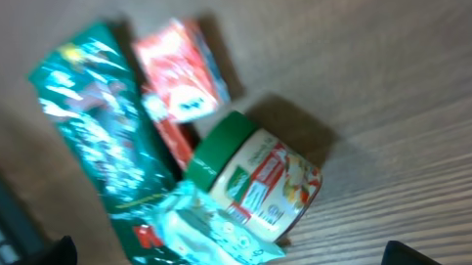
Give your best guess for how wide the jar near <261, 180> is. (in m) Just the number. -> 0.084
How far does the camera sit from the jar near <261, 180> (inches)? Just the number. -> 8.3
